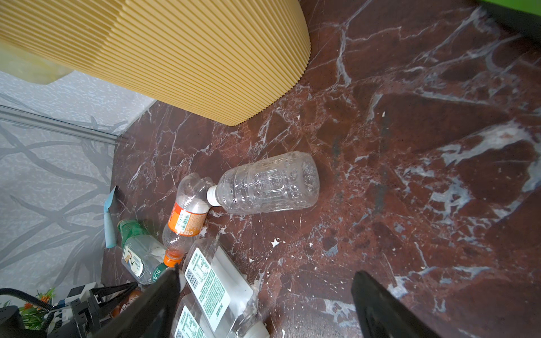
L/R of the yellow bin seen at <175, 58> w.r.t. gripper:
left
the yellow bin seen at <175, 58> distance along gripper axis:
15.3 cm
